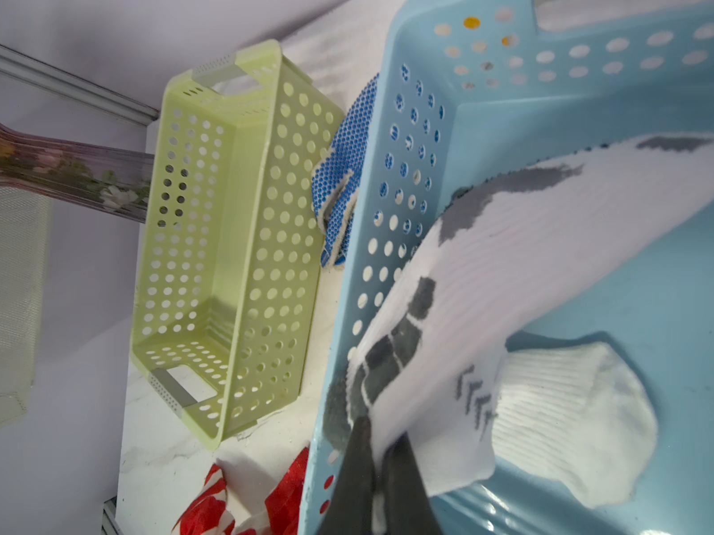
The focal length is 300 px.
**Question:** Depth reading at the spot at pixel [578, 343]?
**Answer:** About 16.4 cm

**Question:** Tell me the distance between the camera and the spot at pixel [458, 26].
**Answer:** About 14.2 cm

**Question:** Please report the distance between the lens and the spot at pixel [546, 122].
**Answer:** About 17.5 cm

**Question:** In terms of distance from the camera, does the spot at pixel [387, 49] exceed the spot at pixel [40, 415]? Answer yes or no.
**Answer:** No

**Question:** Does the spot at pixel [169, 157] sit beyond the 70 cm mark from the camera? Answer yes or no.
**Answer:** No

